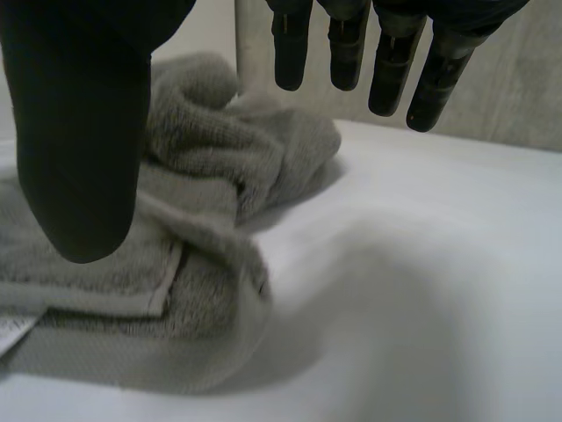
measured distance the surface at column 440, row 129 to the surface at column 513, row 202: 286 millimetres.
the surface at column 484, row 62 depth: 512 millimetres.
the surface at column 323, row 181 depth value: 372 millimetres.
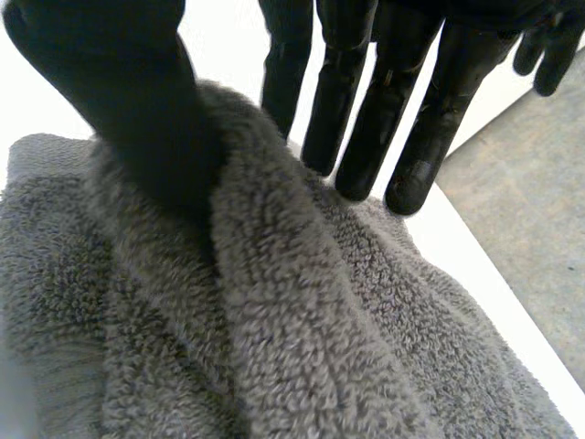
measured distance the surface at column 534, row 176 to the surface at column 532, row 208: 68 millimetres.
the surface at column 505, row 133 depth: 780 millimetres.
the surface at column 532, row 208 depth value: 688 millimetres.
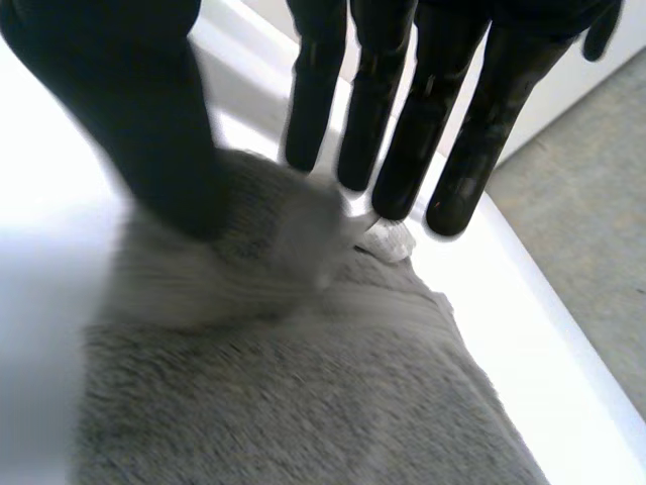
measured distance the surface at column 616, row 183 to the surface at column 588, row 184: 41 millimetres.
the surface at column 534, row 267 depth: 692 millimetres.
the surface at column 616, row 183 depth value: 662 millimetres.
